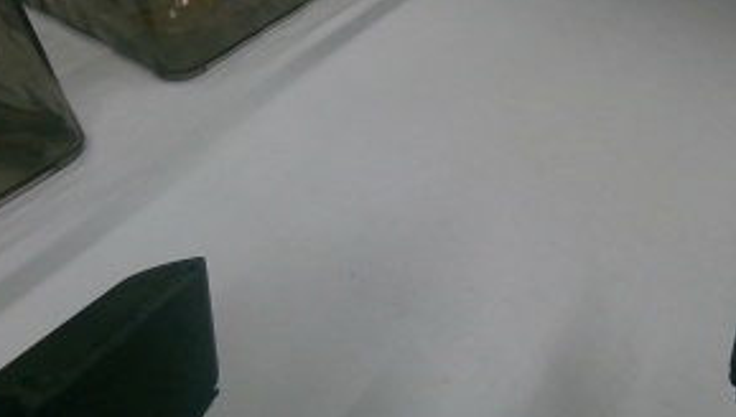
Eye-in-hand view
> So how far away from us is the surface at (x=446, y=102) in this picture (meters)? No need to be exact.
0.21 m
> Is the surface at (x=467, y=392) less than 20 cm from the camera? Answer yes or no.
Yes
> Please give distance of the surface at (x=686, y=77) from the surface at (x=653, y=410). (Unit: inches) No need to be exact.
6 in
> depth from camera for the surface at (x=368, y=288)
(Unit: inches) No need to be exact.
6 in
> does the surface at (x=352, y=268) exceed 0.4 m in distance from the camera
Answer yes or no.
No
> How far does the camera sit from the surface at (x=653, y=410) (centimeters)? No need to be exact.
13 cm
